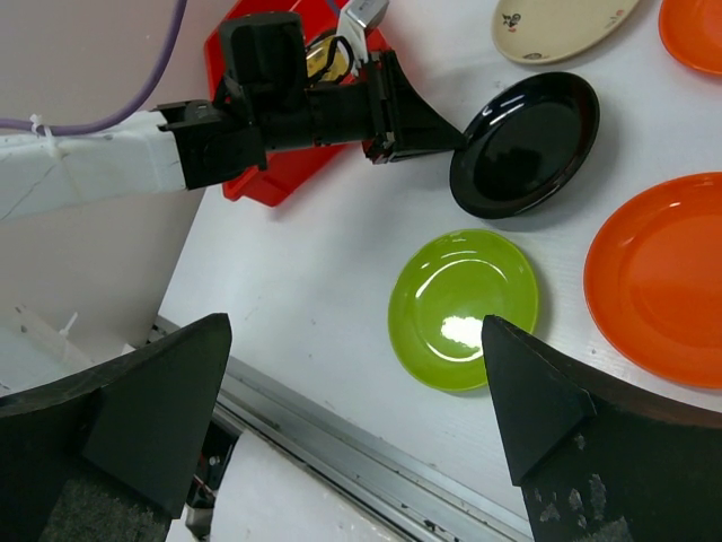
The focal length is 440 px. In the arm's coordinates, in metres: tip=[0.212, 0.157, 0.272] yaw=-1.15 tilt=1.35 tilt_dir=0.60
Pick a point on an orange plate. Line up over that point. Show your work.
Orange plate: at (652, 271)
Going straight down, the gripper lands at: (577, 401)
Gap right in the image ≈ 0.070 m
Gap up in the image ≈ 0.087 m
Image right, in the arm's axes = (cos(yaw), sin(yaw)) = (cos(-1.15), sin(-1.15)) = (0.408, -0.913)
Image up, in the arm's axes = (-sin(yaw), cos(yaw)) = (0.913, 0.408)
Move = gap right × image right + gap up × image up = 0.070 × (0.408, -0.913) + 0.087 × (0.913, 0.408) = (0.108, -0.028) m
Target = tip + move = (0.212, 0.157) + (0.108, -0.028) = (0.320, 0.129) m
Length of the move = √(0.108² + (-0.028)²) = 0.112 m
Lined up before the move (within 0.02 m)? 0.112 ≥ 0.02, so no
